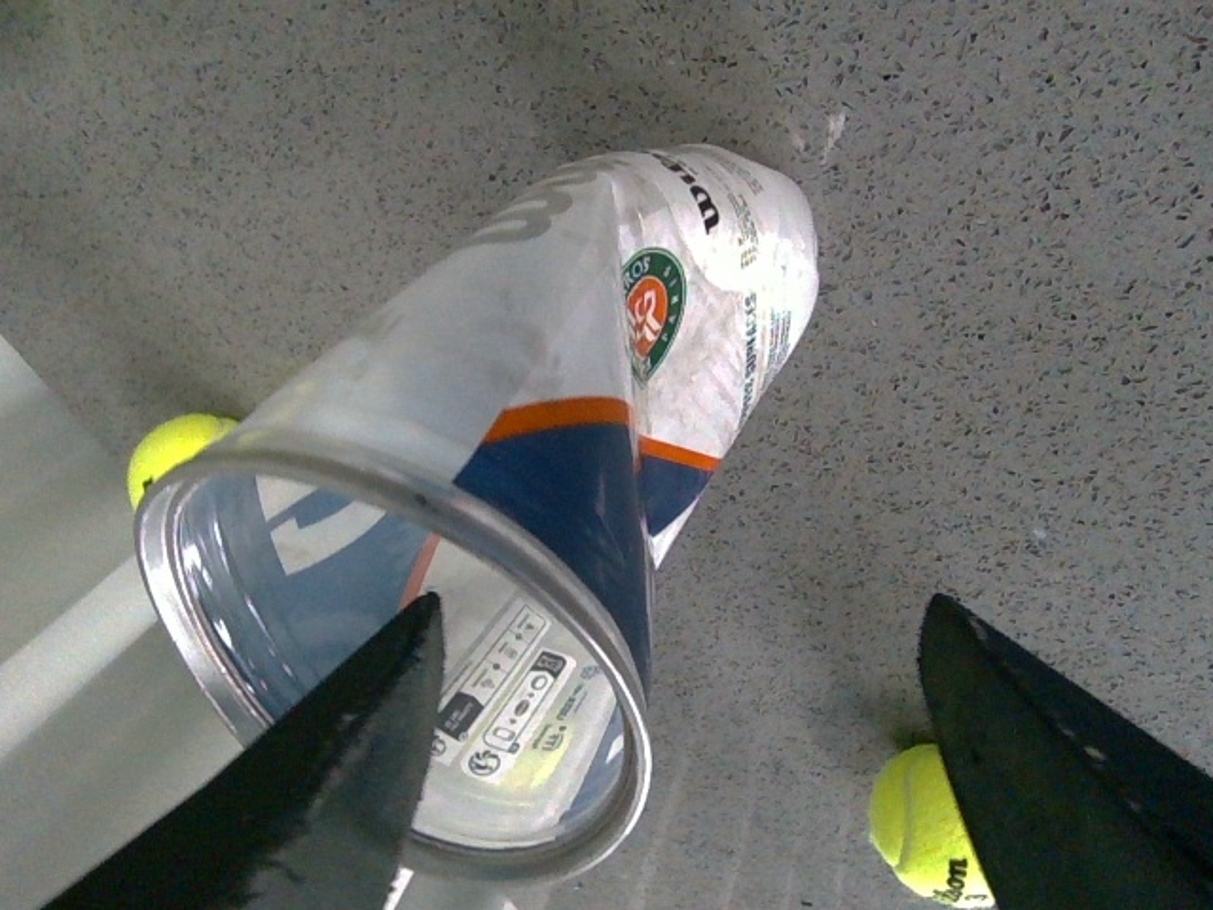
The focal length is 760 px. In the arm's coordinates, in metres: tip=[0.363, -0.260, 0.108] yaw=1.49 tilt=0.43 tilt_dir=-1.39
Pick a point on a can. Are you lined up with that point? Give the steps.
Can: at (520, 418)
Spot straight below the gripper: (870, 221)
Offset right in the picture ≈ -0.025 m
Offset up in the picture ≈ 0.023 m (measured in the arm's xy plane; from this camera angle, the point appears below the landing spot)
Picture right, in the arm's axes = (cos(yaw), sin(yaw)) = (cos(1.49), sin(1.49)) = (0.081, 0.997)
Picture up, in the arm's axes = (-sin(yaw), cos(yaw)) = (-0.997, 0.081)
Move = offset right * picture right + offset up * picture up = -0.025 * (0.081, 0.997) + 0.023 * (-0.997, 0.081) = (-0.025, -0.023) m
Goal = tip + move = (0.363, -0.260) + (-0.025, -0.023) = (0.338, -0.283) m
Length of the move = sqrt((-0.025)^2 + (-0.023)^2) = 0.034 m
Lined up (within 0.02 m)? 0.034 >= 0.02, so no
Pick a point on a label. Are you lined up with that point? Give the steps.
Label: at (654, 283)
Spot straight below the gripper: (870, 221)
Offset right in the picture ≈ -0.032 m
Offset up in the picture ≈ 0.014 m (measured in the arm's xy plane; from this camera angle, the point appears below the landing spot)
Picture right, in the arm's axes = (cos(yaw), sin(yaw)) = (cos(1.49), sin(1.49)) = (0.081, 0.997)
Picture up, in the arm's axes = (-sin(yaw), cos(yaw)) = (-0.997, 0.081)
Move = offset right * picture right + offset up * picture up = -0.032 * (0.081, 0.997) + 0.014 * (-0.997, 0.081) = (-0.017, -0.031) m
Goal = tip + move = (0.363, -0.260) + (-0.017, -0.031) = (0.346, -0.291) m
Length of the move = sqrt((-0.017)^2 + (-0.031)^2) = 0.035 m
Lined up (within 0.02 m)? 0.035 >= 0.02, so no
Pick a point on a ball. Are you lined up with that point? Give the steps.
Ball: at (186, 435)
Spot straight below the gripper: (870, 221)
Offset right in the picture ≈ -0.289 m
Offset up in the picture ≈ -0.135 m
Picture right, in the arm's axes = (cos(yaw), sin(yaw)) = (cos(1.49), sin(1.49)) = (0.081, 0.997)
Picture up, in the arm's axes = (-sin(yaw), cos(yaw)) = (-0.997, 0.081)
Move = offset right * picture right + offset up * picture up = -0.289 * (0.081, 0.997) + (-0.135) * (-0.997, 0.081) = (0.111, -0.299) m
Goal = tip + move = (0.363, -0.260) + (0.111, -0.299) = (0.474, -0.559) m
Length of the move = sqrt(0.111^2 + (-0.299)^2) = 0.319 m
Lined up (within 0.02 m)? 0.319 >= 0.02, so no
